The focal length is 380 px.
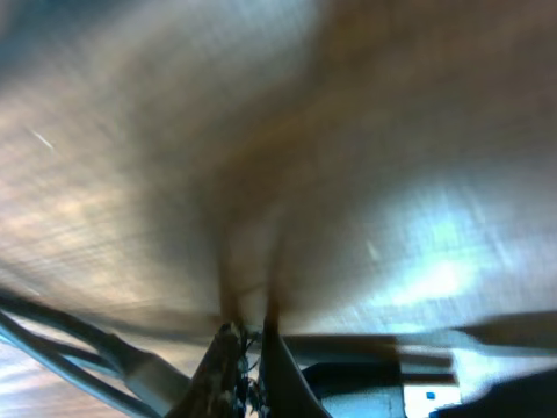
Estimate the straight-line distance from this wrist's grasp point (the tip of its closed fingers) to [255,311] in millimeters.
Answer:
9

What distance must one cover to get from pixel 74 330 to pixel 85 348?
0.037 ft

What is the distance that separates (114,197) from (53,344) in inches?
3.20

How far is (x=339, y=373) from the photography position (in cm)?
10.7

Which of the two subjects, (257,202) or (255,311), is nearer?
(257,202)

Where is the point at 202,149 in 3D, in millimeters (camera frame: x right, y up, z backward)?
(-13, 10, -64)

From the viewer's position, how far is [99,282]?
0.099 metres

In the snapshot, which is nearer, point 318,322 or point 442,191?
point 442,191

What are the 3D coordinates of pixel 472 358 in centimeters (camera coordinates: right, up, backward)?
(4.7, -3.6, -9.4)

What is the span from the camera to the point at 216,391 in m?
0.061

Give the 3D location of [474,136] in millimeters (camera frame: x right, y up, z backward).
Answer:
(28, 10, -55)

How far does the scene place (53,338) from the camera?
0.123 meters

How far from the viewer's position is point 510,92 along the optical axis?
5.0 centimetres

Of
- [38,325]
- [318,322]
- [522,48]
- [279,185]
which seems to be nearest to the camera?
[522,48]

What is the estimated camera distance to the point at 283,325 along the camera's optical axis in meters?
0.097

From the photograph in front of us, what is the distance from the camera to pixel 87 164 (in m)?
0.070

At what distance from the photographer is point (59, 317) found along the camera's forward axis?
0.379ft

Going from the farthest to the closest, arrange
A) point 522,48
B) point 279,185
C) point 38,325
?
point 38,325 > point 279,185 > point 522,48

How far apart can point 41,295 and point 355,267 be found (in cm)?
9.4

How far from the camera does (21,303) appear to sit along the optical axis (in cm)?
11.6

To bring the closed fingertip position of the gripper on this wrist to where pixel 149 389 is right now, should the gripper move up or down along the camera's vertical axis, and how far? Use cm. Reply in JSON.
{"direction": "down", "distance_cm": 2.4}

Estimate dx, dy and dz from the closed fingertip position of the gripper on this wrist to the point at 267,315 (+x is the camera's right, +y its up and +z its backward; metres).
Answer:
(0.002, 0.008, 0.000)

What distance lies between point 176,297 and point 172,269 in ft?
0.039

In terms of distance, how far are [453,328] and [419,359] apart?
0.017 meters

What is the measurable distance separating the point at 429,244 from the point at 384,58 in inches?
1.42

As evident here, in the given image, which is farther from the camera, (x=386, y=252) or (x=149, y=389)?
(x=149, y=389)

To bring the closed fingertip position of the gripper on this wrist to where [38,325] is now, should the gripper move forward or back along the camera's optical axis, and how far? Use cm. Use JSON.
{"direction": "forward", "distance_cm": 2.4}
